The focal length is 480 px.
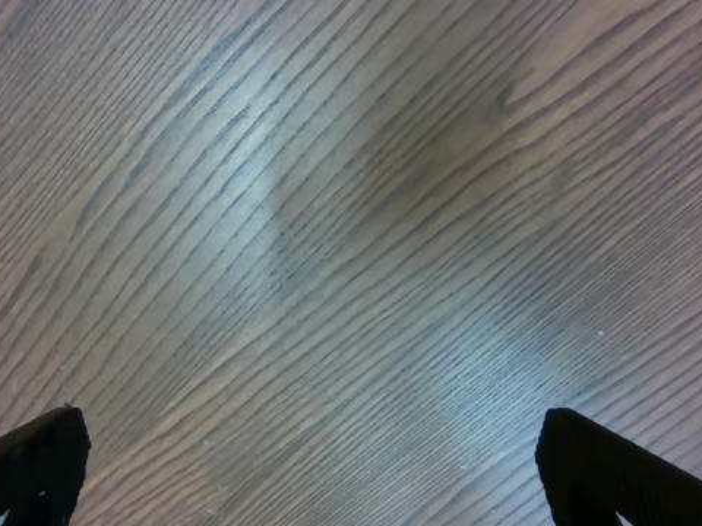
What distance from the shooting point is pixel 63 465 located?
83 millimetres

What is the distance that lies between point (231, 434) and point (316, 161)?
0.18 meters

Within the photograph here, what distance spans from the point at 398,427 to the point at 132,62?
0.845ft

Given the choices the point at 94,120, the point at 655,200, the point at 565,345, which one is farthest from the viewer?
the point at 565,345

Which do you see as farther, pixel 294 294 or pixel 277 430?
pixel 277 430

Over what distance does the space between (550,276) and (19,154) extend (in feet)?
0.99

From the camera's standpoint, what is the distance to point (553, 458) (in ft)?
0.30

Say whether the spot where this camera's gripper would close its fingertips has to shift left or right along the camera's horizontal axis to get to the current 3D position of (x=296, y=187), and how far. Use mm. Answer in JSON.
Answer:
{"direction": "left", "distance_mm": 21}

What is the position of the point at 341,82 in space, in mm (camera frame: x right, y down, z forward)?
(-5, -92, 241)

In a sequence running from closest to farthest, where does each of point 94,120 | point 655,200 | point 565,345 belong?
point 94,120
point 655,200
point 565,345

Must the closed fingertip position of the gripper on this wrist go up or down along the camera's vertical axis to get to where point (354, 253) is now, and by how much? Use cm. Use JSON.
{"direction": "up", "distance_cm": 4.0}

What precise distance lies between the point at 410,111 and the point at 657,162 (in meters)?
0.13

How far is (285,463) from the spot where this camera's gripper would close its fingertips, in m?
0.23

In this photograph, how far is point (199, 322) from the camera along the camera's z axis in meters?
0.27

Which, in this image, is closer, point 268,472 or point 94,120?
point 94,120

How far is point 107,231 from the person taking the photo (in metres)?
0.26

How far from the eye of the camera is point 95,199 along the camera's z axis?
9.95 inches

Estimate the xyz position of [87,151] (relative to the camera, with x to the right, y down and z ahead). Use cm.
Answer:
(-14.4, -6.1, 24.5)

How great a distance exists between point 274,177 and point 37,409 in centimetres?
21.8

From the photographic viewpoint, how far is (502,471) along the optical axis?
1.007ft

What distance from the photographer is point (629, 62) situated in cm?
24.5

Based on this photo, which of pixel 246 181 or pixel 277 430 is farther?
pixel 277 430

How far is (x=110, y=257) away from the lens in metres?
0.26

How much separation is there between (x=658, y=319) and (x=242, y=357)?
239mm

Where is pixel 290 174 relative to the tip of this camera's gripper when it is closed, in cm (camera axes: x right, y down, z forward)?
(-2.4, -8.2, 15.8)

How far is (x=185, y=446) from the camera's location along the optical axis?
29.7cm

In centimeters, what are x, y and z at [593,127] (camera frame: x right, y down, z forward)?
(12.2, -6.9, 25.3)
